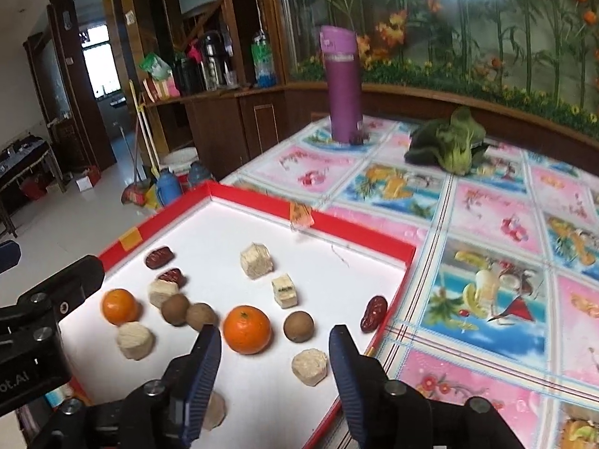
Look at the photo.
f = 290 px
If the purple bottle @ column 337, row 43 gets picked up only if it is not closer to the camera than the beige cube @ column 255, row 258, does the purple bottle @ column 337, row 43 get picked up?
yes
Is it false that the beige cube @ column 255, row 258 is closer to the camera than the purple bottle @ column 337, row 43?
no
